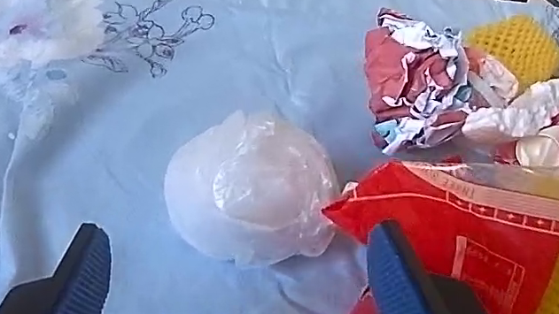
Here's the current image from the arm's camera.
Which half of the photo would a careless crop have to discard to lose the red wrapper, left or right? Right.
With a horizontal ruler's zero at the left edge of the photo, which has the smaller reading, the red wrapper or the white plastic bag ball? The white plastic bag ball.
